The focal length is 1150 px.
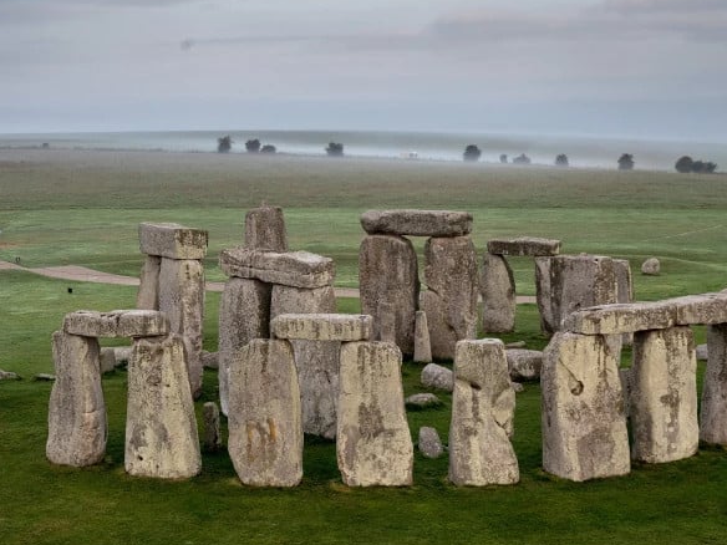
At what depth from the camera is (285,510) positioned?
46.0 ft

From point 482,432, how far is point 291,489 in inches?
100

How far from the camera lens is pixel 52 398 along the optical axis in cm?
1588

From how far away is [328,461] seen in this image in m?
16.1

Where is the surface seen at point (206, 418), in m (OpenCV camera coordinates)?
(-2.26, 2.10, 16.53)

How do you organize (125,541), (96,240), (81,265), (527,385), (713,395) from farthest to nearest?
1. (96,240)
2. (81,265)
3. (527,385)
4. (713,395)
5. (125,541)

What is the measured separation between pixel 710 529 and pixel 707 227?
44.0 m

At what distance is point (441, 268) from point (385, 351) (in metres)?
9.04

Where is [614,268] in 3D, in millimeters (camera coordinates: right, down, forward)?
(5004, -86, 22971)

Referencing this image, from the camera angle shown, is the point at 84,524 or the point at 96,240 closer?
the point at 84,524

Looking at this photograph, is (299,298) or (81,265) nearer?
(299,298)

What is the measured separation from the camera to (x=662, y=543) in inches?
511

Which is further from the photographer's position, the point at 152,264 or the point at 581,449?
the point at 152,264

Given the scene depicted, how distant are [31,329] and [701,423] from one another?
15.9m

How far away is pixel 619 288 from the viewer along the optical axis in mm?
24295

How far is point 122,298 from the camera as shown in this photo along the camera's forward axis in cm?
3129

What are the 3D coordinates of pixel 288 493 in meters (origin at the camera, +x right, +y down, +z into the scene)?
(-0.96, 2.81, 14.63)

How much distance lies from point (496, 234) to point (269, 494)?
37.4 metres

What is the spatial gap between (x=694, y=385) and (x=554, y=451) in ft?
7.34

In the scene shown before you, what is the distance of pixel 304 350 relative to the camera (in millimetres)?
17676

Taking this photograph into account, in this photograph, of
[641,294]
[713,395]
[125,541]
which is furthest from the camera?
[641,294]

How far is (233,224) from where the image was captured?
196 feet

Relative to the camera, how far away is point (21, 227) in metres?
57.3
